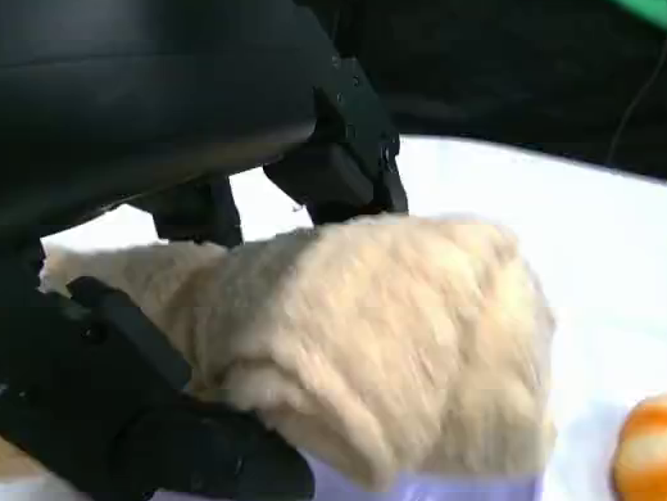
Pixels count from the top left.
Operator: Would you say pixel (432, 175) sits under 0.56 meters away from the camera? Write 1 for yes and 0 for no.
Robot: 1
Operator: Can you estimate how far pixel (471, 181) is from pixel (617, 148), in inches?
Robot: 17.8 inches.
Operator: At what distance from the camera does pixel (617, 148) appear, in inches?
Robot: 29.5 inches.
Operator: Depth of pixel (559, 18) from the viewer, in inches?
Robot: 26.9 inches.
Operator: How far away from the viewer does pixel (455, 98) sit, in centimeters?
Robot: 77.6 centimeters.
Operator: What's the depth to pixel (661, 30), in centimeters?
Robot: 65.6 centimeters.
